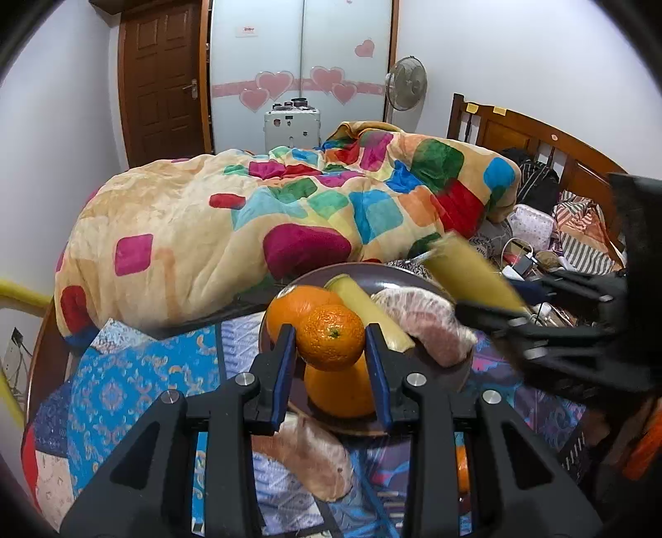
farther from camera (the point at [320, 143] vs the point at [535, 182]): The point at [320, 143].
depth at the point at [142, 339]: 0.29 m.
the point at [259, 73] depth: 1.40 m.
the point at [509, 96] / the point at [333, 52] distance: 1.32 m.
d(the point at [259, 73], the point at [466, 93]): 1.43 m.
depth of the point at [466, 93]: 1.16 m.
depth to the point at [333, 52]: 1.45 m.
